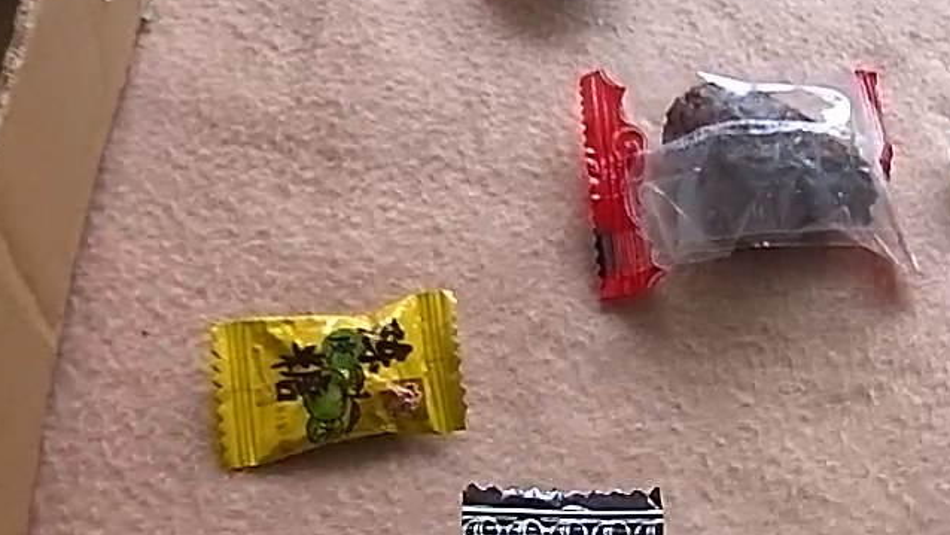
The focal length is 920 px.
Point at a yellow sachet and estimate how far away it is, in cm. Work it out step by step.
Pixel: (303, 383)
Opposite edges: (216, 397), (459, 359)
Apparent size = sqrt((459 - 216)**2 + (397 - 359)**2) = 246 px
Actual size ~ 4.8 cm
Distance = focal length * actual size / apparent size = 920 * 4.8 / 246 = 18.0 cm
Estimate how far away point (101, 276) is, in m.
0.173
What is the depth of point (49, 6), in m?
0.125
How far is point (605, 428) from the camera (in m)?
0.186
